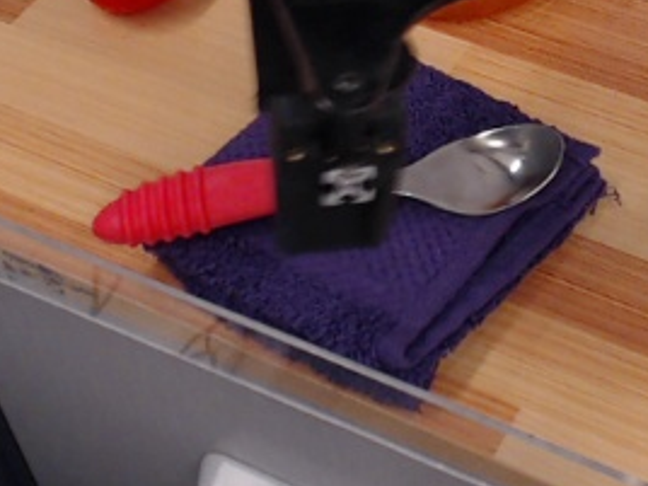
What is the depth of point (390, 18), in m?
0.322
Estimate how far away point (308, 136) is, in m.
0.317
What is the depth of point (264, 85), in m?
0.396
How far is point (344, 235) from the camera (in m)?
0.353
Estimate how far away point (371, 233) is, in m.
0.353
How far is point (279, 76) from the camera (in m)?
0.395
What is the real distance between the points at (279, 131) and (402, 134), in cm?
2.7
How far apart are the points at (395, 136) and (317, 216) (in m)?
0.037
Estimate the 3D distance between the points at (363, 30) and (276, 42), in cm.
7.5
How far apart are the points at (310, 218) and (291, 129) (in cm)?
3.9
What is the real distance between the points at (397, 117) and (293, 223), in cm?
3.9
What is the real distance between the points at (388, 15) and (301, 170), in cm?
3.9
